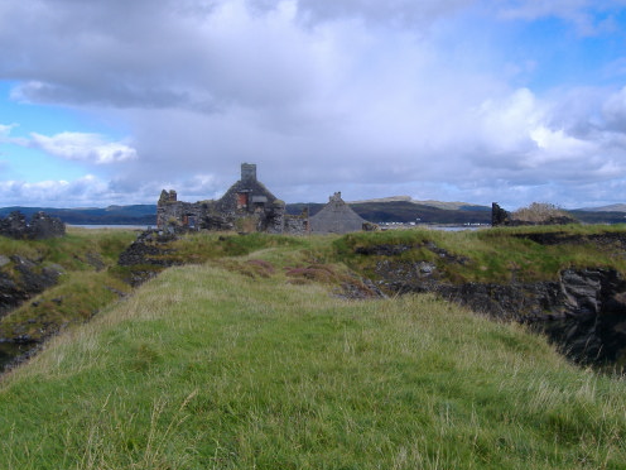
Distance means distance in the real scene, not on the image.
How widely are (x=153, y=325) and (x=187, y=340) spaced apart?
164 cm

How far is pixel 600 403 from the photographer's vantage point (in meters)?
6.35

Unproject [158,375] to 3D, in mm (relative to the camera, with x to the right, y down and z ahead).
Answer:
(-2711, 2469, 8416)

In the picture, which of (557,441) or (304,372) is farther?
(304,372)

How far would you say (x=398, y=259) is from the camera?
3511 centimetres

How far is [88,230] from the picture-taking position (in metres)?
49.1

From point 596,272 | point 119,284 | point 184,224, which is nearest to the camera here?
point 119,284

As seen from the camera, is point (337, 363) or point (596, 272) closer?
point (337, 363)

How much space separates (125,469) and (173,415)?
1.47m

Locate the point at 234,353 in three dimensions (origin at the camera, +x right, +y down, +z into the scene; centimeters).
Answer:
(-155, 232, 941)

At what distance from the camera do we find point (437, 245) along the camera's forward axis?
119 feet

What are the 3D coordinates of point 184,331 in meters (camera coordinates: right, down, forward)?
(-3.10, 2.34, 11.61)

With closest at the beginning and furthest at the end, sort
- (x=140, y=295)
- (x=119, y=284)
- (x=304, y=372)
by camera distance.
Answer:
(x=304, y=372) < (x=140, y=295) < (x=119, y=284)

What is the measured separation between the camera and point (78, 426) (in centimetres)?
639

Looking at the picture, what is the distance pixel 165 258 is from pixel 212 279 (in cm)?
1221

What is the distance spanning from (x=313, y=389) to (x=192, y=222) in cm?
3689

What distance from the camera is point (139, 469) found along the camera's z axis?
491cm

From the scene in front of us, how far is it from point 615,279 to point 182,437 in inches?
1453

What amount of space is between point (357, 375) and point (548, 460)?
10.6 ft

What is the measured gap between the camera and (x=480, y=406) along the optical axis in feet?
21.1

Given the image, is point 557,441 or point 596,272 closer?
point 557,441

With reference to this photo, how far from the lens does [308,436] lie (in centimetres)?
548

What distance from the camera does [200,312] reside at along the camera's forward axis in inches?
548
